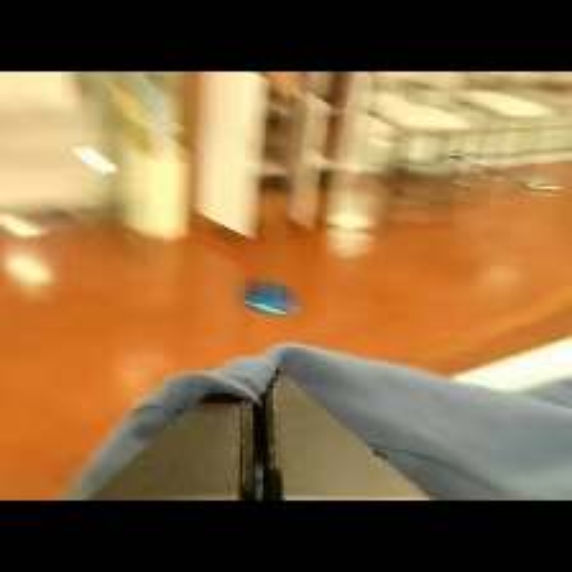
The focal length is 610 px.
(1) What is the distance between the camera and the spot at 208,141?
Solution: 1.49 m.
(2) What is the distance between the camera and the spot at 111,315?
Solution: 1.24 m.
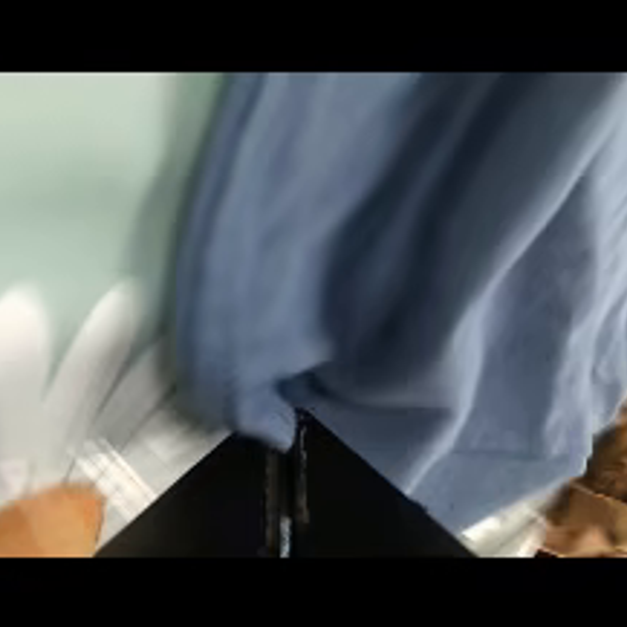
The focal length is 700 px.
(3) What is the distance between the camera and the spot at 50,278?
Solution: 0.11 m.
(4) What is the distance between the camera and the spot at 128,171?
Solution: 0.11 m.
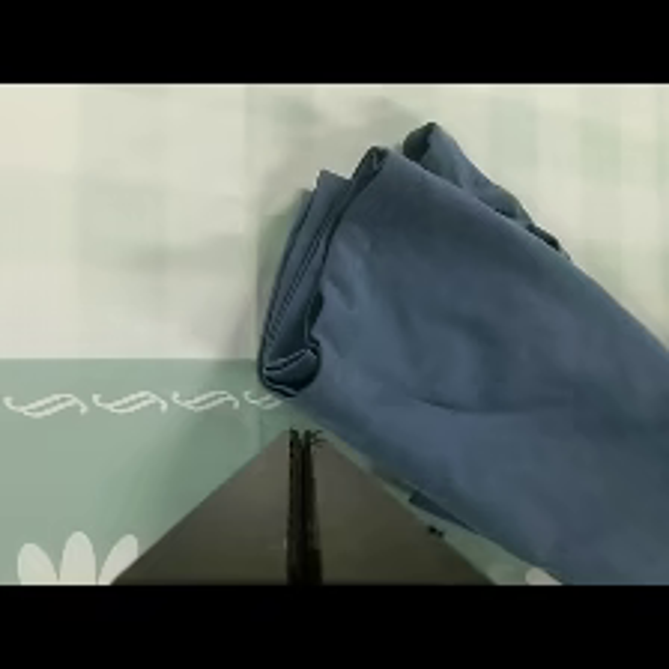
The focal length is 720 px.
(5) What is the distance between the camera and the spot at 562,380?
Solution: 0.38 m.
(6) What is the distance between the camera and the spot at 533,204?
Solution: 0.43 m.
